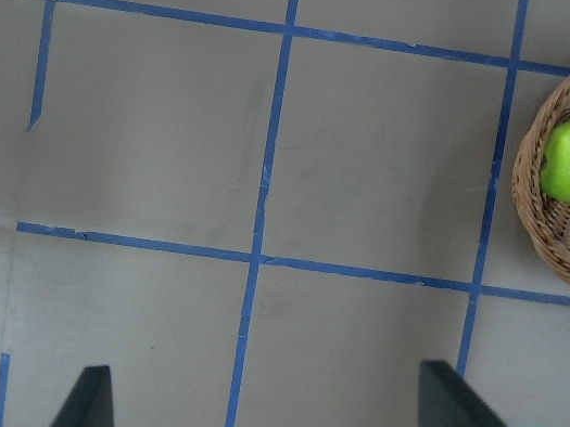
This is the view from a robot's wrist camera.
end effector approach offset of the green apple at [549, 171] (cm): 31.1
fingertips to the basket at [532, 206] along approach axis (cm): 30.2
lateral move to align with the green apple at [549, 171] (cm): right: 28.6
left-right and up-down from the gripper's centerline to the basket at [532, 206] (cm): right: 26.7 / up: 1.2
